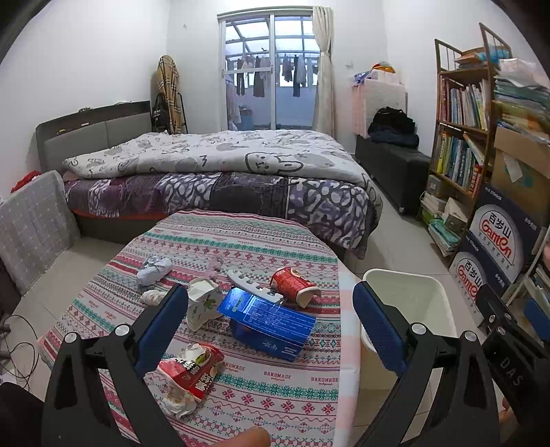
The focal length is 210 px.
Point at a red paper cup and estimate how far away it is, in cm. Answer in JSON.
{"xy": [292, 285], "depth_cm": 36.4}
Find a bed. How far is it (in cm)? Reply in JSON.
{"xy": [220, 172], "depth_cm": 78.7}
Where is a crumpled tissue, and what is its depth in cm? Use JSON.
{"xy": [153, 270], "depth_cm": 40.8}
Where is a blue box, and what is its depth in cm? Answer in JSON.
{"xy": [268, 322], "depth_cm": 30.1}
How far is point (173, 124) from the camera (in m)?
2.31
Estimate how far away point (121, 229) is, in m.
0.91
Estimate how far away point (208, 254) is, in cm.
51.0
